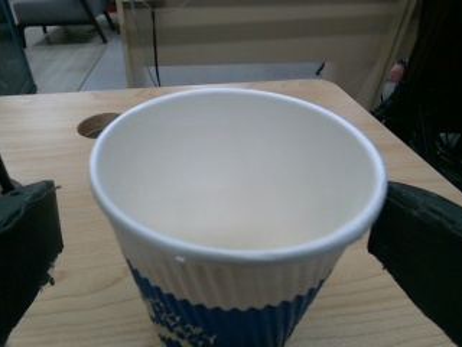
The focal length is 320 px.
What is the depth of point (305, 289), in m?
0.065
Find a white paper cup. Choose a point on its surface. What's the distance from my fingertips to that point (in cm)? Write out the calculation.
Where the fingertips would meet: at (213, 191), depth ≈ 11.2 cm
White paper cup: at (237, 217), depth ≈ 13.0 cm
Ahead = object depth − fingertip depth = 13.0 − 11.2 = 1.8 cm
Right of the fingertips ≈ 1.1 cm
Down from the fingertips ≈ 1.2 cm
Straight-line distance = √(ahead² + right² + down²) = √(1.8² + 1.1² + 1.2²) = 2.4 cm
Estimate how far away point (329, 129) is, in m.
0.099
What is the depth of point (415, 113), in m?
1.121
